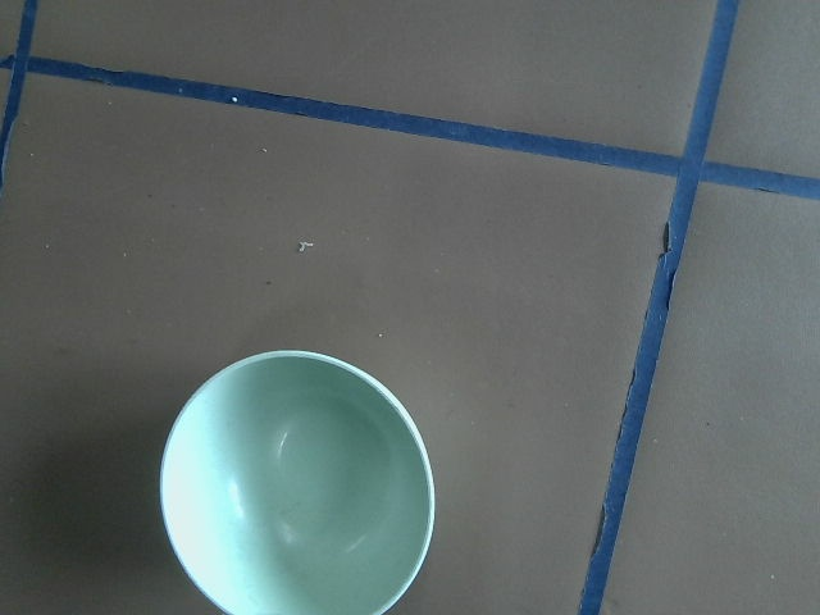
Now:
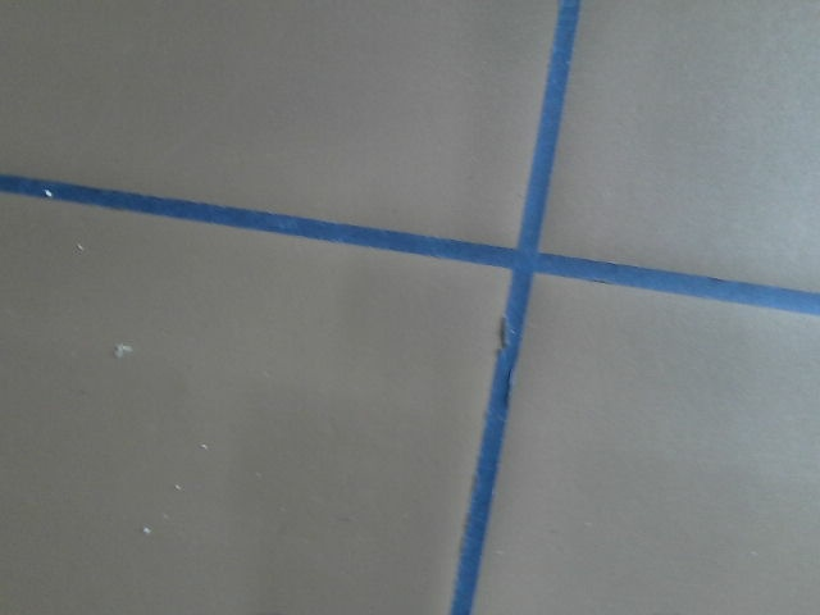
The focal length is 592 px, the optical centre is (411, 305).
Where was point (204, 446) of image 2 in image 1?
[377, 335]
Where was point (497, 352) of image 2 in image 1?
[660, 257]
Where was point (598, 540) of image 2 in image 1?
[750, 432]
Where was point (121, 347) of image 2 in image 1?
[304, 244]
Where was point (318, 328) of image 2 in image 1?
[486, 230]
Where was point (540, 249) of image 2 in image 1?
[706, 158]
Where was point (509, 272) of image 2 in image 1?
[674, 180]
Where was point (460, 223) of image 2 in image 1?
[628, 132]
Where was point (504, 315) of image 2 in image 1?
[667, 221]
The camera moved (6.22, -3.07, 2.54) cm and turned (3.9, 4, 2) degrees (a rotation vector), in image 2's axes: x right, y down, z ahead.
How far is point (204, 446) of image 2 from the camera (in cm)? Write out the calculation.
In image 1: (377, 335)
Lens distortion: small
Without the rotation = (377, 335) rotated by (-3.9, -4, -2) degrees = (337, 378)
Parallax in x = 337 − 204 = 133 px
Pixels from centre = 337 − 411 = -74 px
Depth = (focal length × move right − pixels from centre × move ahead) ÷ parallax = (592 × 6.22 − (-74) × 2.54) ÷ 133 = (3682.24 − (-187.96)) ÷ 133 = 3870.2 ÷ 133 = 29.1 cm
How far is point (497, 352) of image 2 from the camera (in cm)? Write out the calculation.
In image 1: (660, 257)
Lens distortion: small
Without the rotation = (660, 257) rotated by (-3.9, -4, -2) degrees = (611, 290)
Parallax in x = 611 − 497 = 114 px
Pixels from centre = 611 − 411 = 200 px
Depth = (focal length × move right − pixels from centre × move ahead) ÷ parallax = (592 × 6.22 − 200 × 2.54) ÷ 114 = (3682.24 − 508) ÷ 114 = 3174.24 ÷ 114 = 27.8 cm
